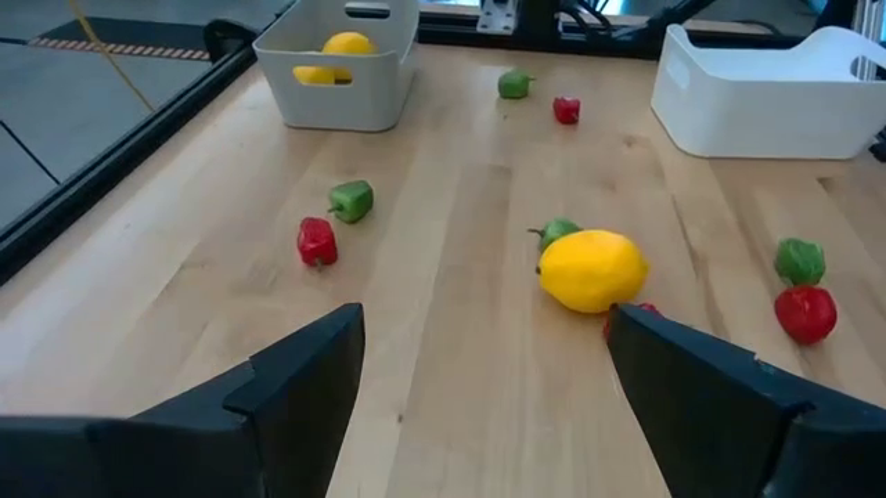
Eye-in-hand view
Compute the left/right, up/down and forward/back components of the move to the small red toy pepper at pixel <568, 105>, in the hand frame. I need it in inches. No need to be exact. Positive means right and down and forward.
[5, -2, 16]

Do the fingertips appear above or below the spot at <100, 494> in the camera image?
above

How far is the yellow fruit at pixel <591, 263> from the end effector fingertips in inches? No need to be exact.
7

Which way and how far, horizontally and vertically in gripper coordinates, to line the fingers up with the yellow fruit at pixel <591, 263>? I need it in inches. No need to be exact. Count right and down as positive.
[3, 2]

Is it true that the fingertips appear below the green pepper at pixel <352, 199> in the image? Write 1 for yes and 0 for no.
1

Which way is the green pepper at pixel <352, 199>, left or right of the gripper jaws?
left

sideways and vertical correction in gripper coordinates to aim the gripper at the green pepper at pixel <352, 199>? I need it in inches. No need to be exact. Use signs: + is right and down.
[-3, 1]

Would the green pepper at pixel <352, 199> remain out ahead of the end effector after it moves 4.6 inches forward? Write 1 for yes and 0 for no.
1

